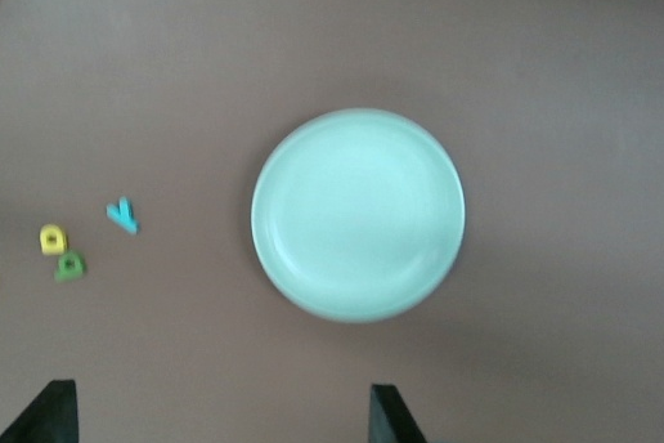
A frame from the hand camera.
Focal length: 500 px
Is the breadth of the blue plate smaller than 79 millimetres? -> no
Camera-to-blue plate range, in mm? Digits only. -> 485
